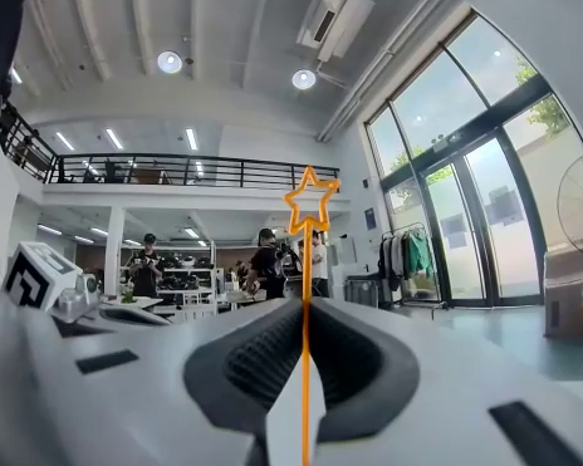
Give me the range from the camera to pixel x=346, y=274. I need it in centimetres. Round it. 481cm.
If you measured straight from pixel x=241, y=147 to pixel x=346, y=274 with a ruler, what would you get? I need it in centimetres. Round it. 446cm.
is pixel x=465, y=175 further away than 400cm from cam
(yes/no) No.
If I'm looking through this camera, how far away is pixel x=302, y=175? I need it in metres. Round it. 5.18m.
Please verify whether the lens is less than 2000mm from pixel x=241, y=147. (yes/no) No.
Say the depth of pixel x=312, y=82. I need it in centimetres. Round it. 369cm.
